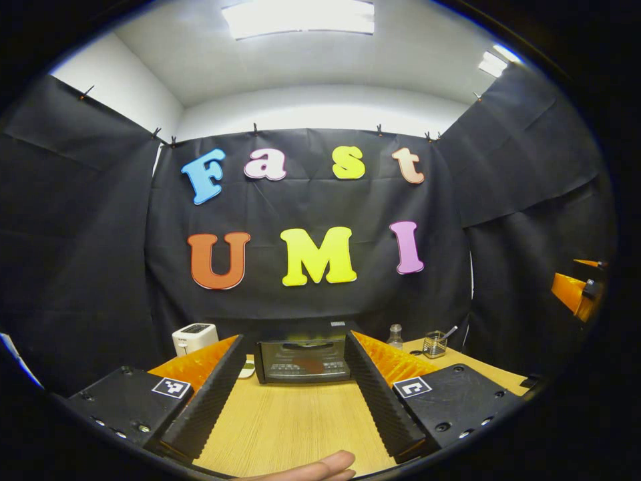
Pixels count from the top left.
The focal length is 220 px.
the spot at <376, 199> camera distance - 99.3 cm
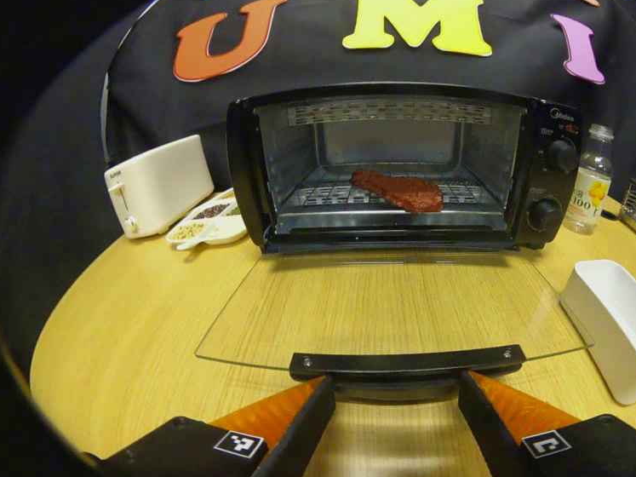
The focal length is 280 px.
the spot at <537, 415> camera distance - 5.7 cm
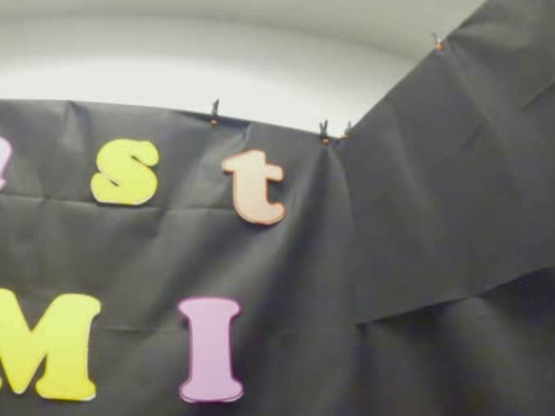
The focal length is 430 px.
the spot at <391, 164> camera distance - 120.9 cm
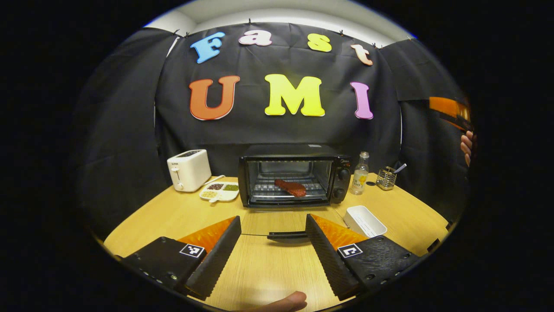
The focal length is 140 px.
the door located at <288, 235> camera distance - 25.9 cm
